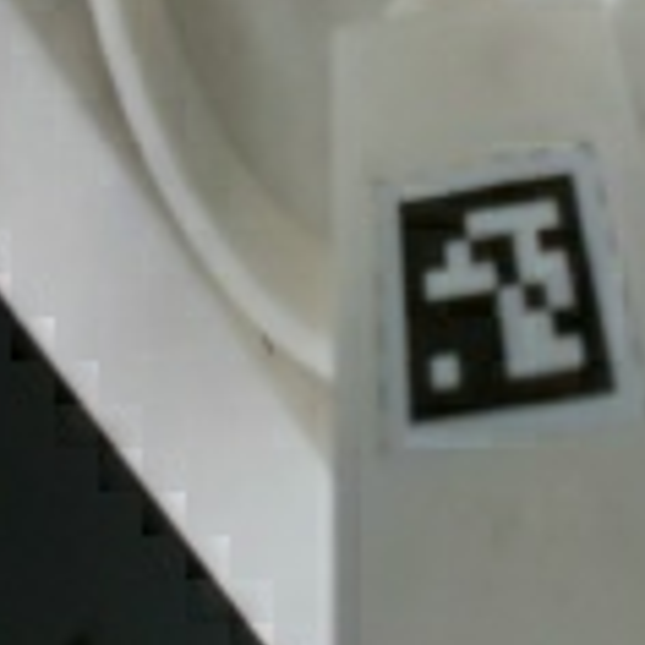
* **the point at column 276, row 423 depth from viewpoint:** 132 mm
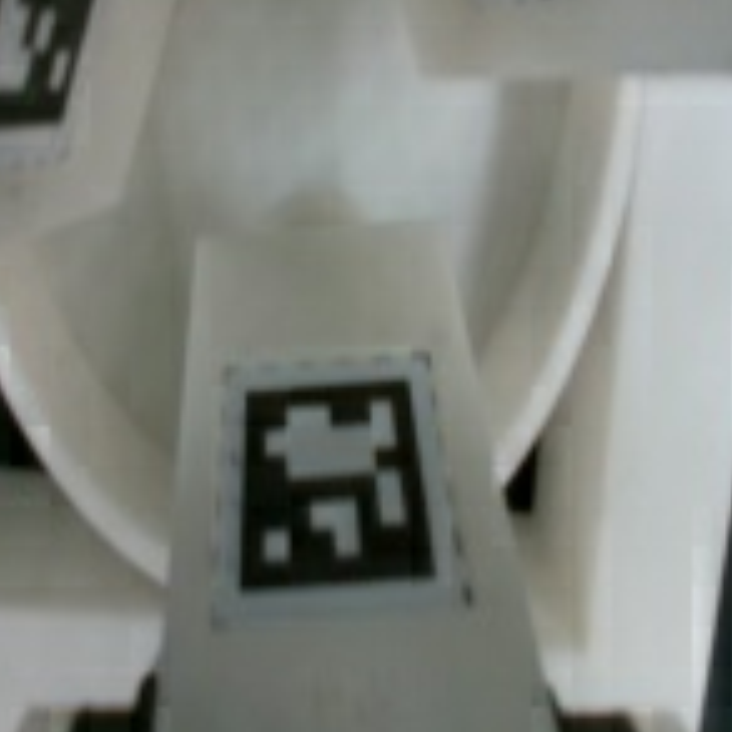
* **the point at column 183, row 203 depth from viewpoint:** 130 mm
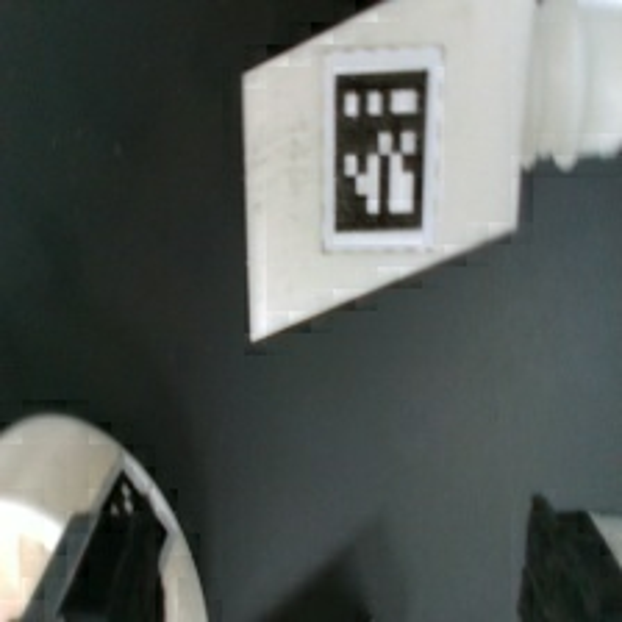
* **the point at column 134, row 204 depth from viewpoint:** 138 mm
